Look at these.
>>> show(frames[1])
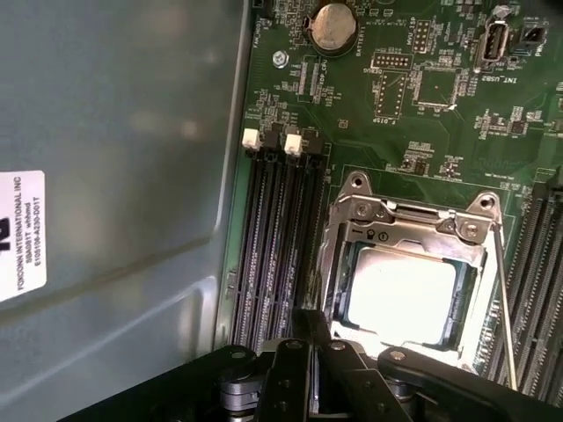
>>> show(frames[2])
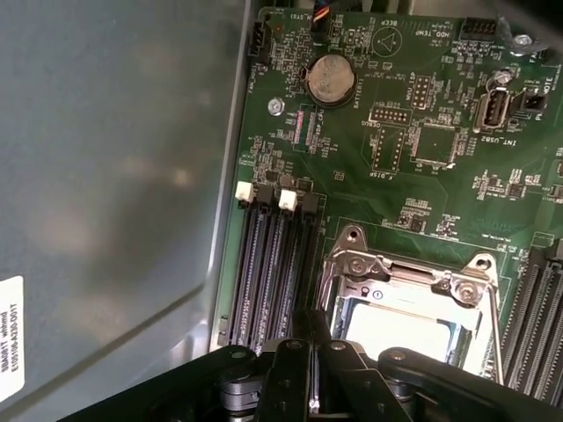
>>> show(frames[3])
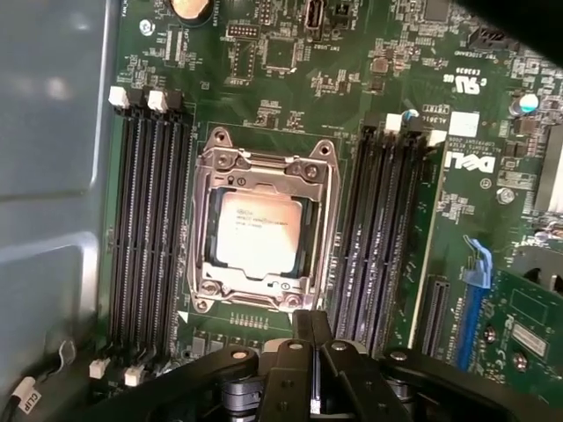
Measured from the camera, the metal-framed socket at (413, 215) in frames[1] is 15 centimeters away.
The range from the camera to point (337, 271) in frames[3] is 18 centimeters.
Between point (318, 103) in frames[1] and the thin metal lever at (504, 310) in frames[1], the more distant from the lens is point (318, 103) in frames[1].
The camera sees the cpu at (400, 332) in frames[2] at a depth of 15 centimeters.
